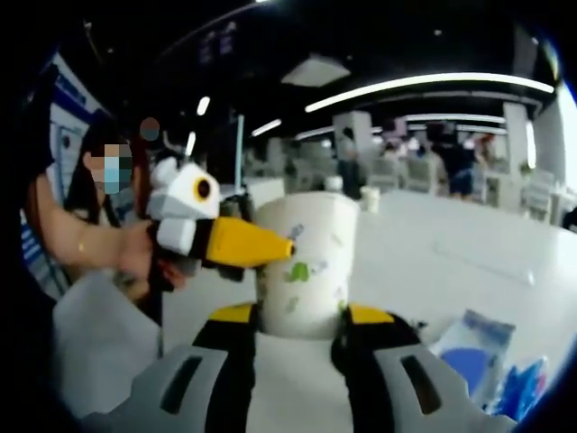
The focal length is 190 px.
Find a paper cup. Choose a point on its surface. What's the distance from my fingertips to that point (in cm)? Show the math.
Where the fingertips would meet: pixel (312, 298), depth ~ 12.8 cm
Paper cup: pixel (303, 290), depth ~ 9.6 cm
Forward = object depth - fingertip depth = 9.6 - 12.8 = -3.2 cm
Right of the fingertips ~ -0.8 cm
Down from the fingertips ~ -1.8 cm
Total distance = sqrt(forward**2 + right**2 + down**2) = sqrt((-3.2)**2 + (-0.8)**2 + (-1.8)**2) = 3.8 cm
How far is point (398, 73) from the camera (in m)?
2.623
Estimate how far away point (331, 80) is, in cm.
289.4
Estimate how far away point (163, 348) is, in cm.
19.4
